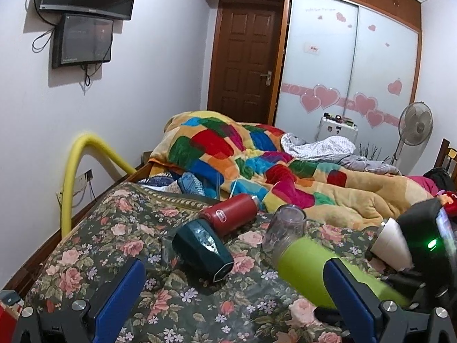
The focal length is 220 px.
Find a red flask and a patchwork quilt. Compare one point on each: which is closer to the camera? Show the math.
Red flask: at (226, 215), depth ≈ 39.4 cm
Patchwork quilt: at (232, 156), depth ≈ 86.4 cm
Compare the depths: 39.4 < 86.4
Answer: red flask
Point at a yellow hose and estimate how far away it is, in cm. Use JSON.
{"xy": [85, 140], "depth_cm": 101.6}
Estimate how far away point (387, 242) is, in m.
0.342
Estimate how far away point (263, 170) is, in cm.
89.4
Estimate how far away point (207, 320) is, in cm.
27.1
